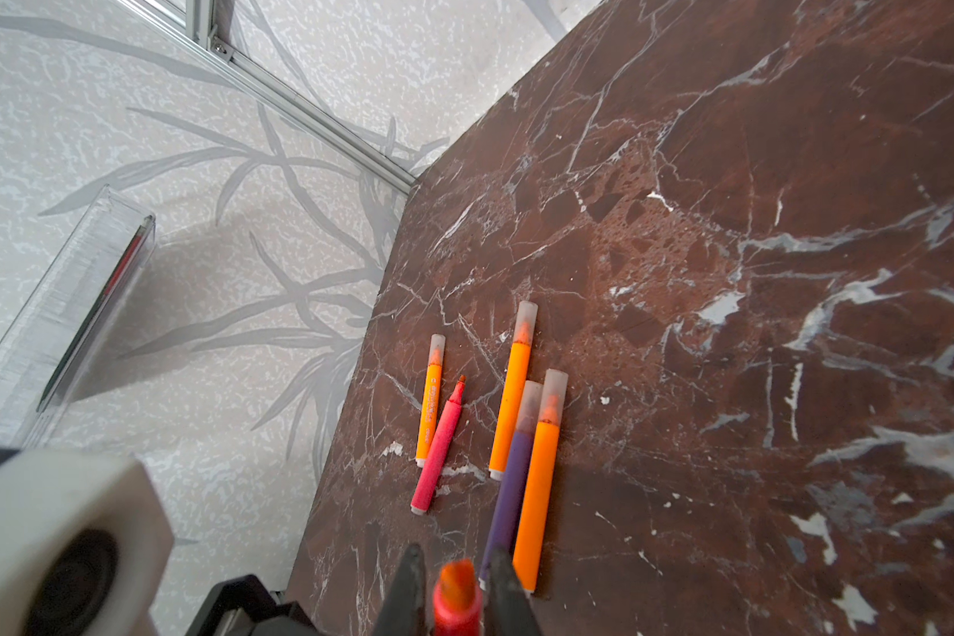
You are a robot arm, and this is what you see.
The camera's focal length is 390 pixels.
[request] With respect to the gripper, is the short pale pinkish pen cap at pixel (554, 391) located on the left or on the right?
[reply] right
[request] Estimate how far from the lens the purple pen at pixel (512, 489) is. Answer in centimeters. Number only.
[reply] 26.5
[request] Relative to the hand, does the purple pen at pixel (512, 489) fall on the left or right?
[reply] right
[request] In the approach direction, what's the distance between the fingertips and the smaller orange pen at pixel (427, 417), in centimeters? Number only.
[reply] 25.0
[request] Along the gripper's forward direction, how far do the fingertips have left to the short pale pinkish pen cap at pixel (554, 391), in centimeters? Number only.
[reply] 16.0
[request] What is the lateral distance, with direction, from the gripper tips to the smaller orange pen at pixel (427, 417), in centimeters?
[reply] 1.8 left
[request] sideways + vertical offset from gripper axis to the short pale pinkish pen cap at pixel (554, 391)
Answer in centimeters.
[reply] 7.4 right, 6.1 down
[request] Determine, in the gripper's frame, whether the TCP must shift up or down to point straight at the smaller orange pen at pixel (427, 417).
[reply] down
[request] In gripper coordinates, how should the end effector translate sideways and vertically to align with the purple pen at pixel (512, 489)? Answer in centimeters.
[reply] 4.5 right, 11.7 down
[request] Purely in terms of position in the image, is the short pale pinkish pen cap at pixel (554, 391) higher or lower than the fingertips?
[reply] higher
